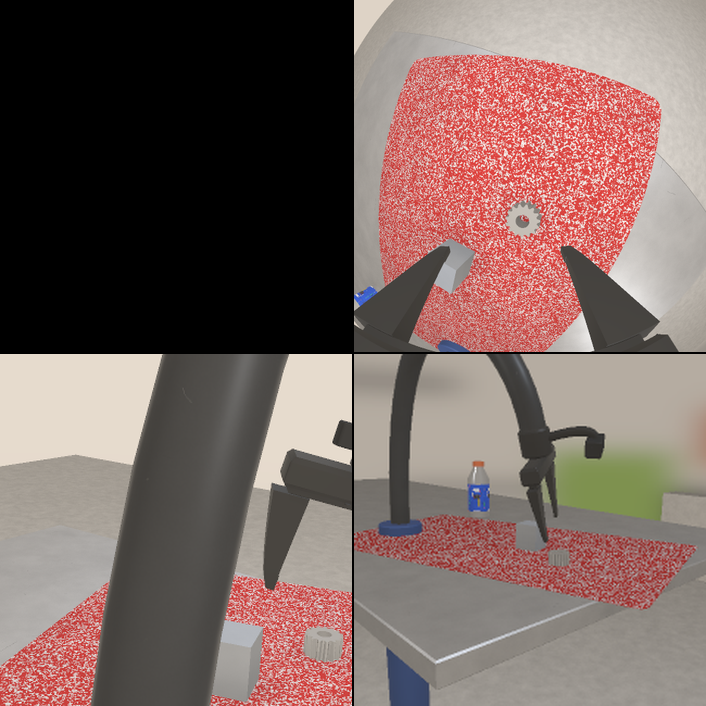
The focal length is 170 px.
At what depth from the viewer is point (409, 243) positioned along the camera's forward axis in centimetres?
20.7

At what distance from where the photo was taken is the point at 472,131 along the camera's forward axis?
182 mm

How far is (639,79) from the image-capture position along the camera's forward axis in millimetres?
945

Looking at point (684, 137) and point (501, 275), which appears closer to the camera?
point (501, 275)

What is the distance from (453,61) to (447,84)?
0.04 metres

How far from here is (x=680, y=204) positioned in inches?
5.94

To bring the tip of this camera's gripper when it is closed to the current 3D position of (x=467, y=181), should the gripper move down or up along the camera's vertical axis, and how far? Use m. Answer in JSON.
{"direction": "up", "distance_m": 0.053}

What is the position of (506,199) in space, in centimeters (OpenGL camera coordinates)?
(-2.5, -2.5, -18.0)

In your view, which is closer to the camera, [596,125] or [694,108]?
[596,125]

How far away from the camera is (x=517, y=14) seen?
103.5cm

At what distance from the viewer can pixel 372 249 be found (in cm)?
23.2

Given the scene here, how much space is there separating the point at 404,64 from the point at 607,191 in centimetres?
37.0

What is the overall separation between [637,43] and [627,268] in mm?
1620

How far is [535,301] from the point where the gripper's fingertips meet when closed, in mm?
124

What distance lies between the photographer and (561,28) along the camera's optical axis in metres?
1.00

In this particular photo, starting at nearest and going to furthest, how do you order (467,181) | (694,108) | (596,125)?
(596,125) < (467,181) < (694,108)

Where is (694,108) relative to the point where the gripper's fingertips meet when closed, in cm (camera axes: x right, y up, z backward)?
(141.3, 61.1, -74.8)

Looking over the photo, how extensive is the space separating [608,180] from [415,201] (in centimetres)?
24.4

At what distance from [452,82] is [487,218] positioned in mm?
180

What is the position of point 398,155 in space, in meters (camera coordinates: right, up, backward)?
(-0.197, 0.032, -0.202)

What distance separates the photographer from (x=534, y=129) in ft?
0.56

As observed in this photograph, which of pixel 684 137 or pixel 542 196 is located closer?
pixel 542 196

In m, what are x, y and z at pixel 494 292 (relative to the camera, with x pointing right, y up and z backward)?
(-0.044, -0.157, -0.190)

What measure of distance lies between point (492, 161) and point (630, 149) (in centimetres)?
14.9

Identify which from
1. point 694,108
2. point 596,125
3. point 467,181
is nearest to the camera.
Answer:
point 596,125

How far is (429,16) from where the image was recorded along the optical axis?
1163 mm
